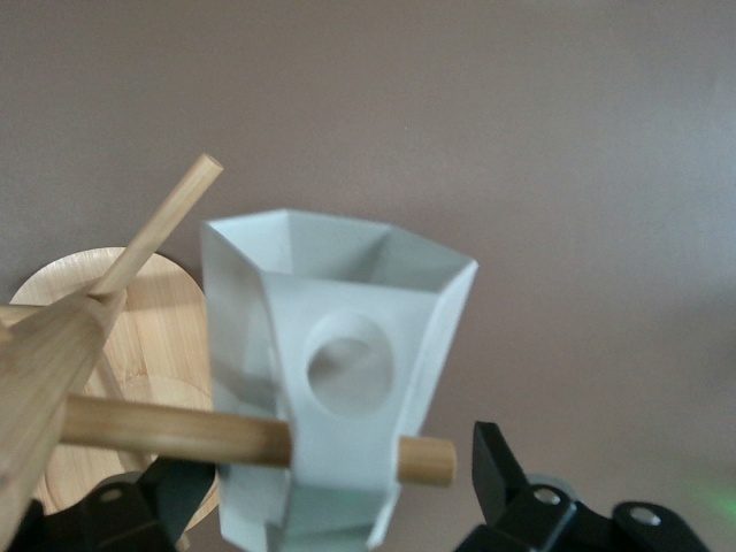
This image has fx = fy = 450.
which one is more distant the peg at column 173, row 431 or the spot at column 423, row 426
The spot at column 423, row 426 is the more distant one.
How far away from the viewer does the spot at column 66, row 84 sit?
Roughly 0.293 m.
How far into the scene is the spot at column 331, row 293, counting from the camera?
Somewhere near 0.103 m.
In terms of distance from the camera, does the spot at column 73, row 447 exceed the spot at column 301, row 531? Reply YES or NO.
YES
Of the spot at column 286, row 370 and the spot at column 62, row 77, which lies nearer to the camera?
That would be the spot at column 286, row 370.
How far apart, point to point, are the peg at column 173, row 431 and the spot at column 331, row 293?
Close to 0.044 m.
